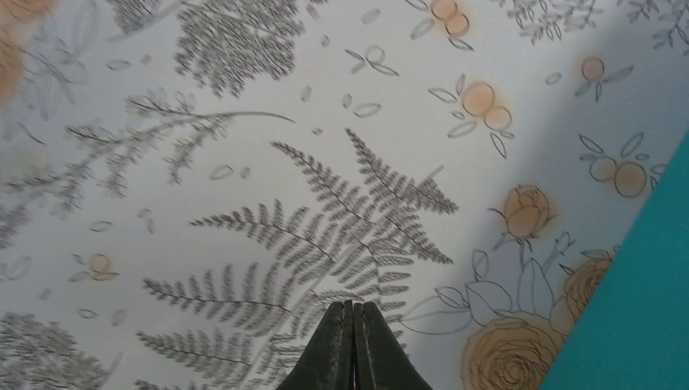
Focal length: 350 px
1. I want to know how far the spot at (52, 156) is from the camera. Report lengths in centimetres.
13.5 centimetres
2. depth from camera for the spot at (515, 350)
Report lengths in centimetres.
12.5 centimetres
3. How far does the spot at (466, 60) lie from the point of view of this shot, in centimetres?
12.9 centimetres
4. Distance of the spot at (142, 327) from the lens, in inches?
5.2 inches
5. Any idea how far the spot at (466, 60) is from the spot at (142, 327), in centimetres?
15.7 centimetres
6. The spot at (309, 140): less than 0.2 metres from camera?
Yes
